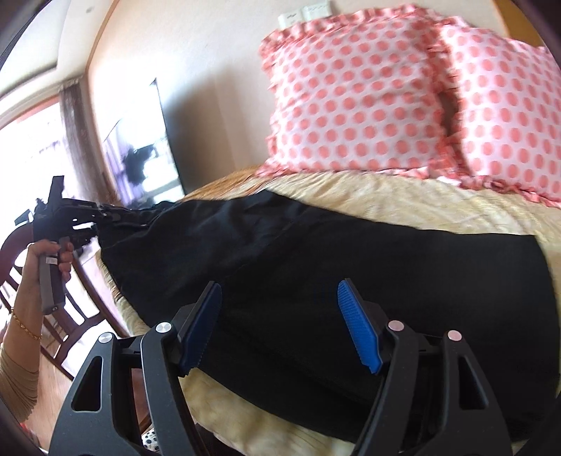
<question>Where in the image do you see the cream cover, and how far from the camera (in cm)? Write not visible for anything that's not in the picture.</question>
<answer>(x=403, y=196), 30.0 cm</answer>
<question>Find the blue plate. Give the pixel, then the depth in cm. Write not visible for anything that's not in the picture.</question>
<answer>not visible</answer>
<question>Estimate the distance that separates point (x=446, y=105) and point (x=193, y=399).</question>
<answer>64.8 cm</answer>
